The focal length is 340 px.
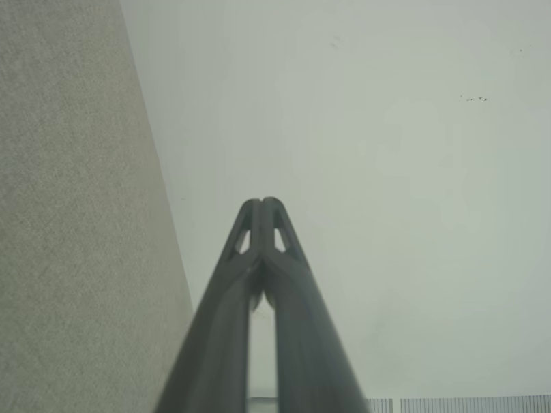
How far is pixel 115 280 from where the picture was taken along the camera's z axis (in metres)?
0.29

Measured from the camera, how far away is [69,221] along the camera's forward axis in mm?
222

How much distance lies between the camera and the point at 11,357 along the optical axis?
0.572 feet

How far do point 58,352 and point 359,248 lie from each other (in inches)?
26.43

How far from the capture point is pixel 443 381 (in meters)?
1.03

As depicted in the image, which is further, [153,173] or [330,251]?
[330,251]

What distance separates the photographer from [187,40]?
50.2 centimetres

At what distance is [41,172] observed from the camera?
0.20 m

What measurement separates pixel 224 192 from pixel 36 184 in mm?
497

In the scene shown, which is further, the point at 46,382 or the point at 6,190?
the point at 46,382

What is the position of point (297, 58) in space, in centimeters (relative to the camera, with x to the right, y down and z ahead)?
(3.5, -23.8, 52.3)

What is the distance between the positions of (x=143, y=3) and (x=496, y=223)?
0.81 metres

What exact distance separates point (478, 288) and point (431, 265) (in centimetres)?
16.6

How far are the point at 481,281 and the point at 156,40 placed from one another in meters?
0.91

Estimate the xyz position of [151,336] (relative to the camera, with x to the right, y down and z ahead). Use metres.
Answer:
(-0.134, 0.139, 0.369)

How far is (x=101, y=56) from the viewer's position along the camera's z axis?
26.8cm

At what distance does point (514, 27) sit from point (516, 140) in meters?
0.21

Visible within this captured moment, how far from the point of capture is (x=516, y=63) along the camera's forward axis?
0.53m

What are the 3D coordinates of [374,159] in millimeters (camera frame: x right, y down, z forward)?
(191, -93, 646)

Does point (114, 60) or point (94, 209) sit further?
point (114, 60)

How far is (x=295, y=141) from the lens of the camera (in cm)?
61.8

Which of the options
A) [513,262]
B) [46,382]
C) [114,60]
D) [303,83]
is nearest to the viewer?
[46,382]

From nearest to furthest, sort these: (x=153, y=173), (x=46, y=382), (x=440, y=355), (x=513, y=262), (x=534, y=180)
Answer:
1. (x=46, y=382)
2. (x=153, y=173)
3. (x=534, y=180)
4. (x=513, y=262)
5. (x=440, y=355)
